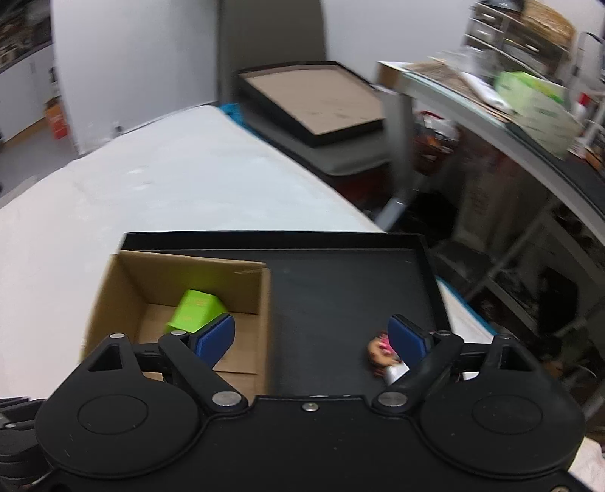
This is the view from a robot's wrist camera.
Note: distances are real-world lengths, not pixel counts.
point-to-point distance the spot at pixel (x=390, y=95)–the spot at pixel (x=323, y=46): 68.6 cm
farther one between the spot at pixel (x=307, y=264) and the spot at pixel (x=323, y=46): The spot at pixel (x=323, y=46)
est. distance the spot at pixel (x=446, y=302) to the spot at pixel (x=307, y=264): 19.7 cm
